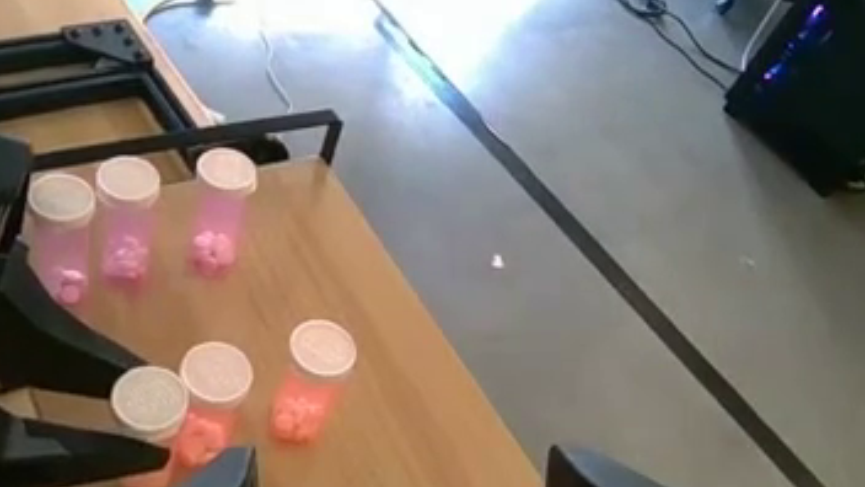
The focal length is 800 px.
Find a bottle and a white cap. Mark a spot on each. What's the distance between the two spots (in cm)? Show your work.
Bottle: pixel (60, 202), depth ≈ 31.9 cm
White cap: pixel (217, 372), depth ≈ 29.3 cm
Gap across the image ≈ 9.5 cm
Depth gap = 31.9 − 29.3 = 2.6 cm
Total distance = √(gap across the image² + depth gap²) = √(9.5² + 2.6²) = 9.8 cm
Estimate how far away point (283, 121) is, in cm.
43.4
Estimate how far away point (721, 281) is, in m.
2.076
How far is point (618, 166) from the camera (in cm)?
224.1
